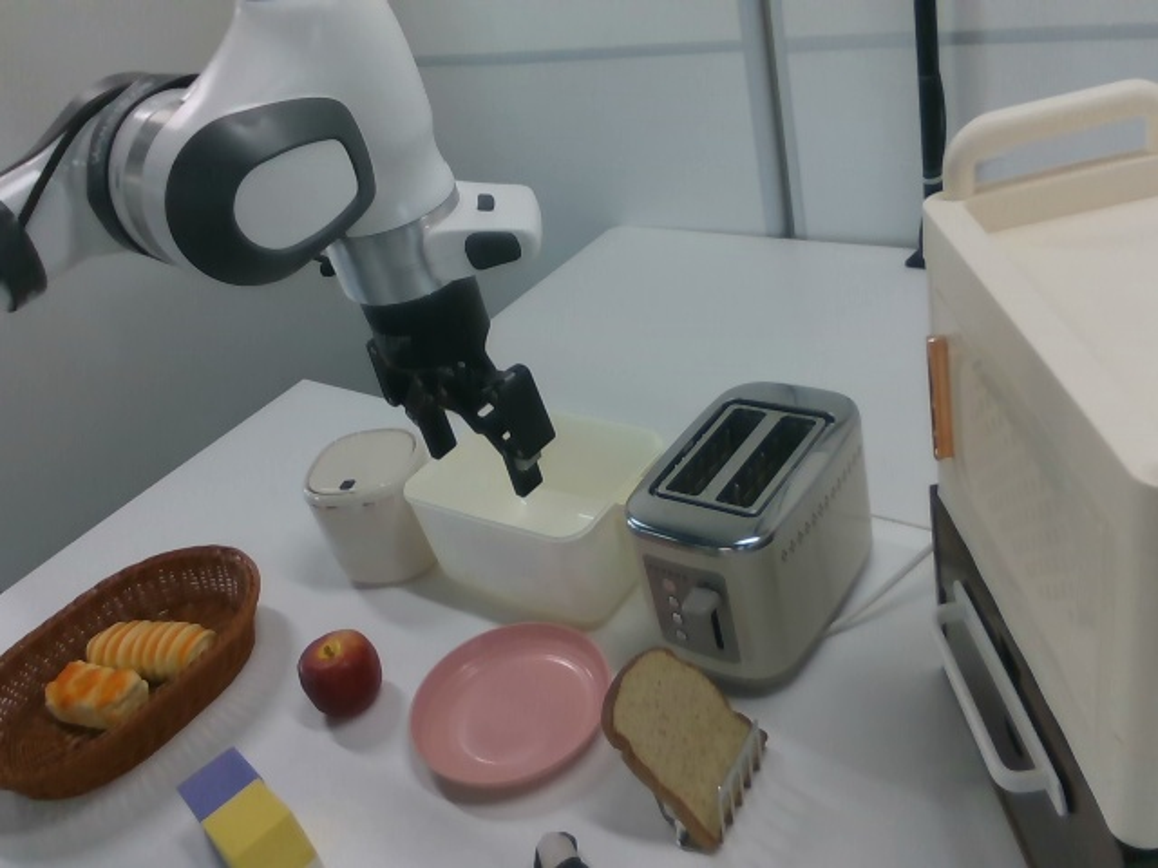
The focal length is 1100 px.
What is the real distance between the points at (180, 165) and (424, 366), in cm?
20.4
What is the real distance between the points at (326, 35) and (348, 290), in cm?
15.7
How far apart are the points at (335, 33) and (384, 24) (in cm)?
3.2
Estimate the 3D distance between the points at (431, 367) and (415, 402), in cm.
7.6
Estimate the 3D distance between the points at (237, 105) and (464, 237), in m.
0.149
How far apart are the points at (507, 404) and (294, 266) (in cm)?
16.4
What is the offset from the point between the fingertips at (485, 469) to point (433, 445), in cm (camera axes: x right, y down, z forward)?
-4.0, -1.7, 1.6
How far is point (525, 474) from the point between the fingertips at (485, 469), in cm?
6.0
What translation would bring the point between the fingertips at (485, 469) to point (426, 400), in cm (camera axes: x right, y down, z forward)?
-4.0, -4.9, -2.1
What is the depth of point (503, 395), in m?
0.685
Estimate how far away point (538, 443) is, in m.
0.714
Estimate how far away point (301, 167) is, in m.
0.554
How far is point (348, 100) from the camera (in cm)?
57.8
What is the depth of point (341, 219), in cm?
58.3
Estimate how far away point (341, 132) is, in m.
0.568
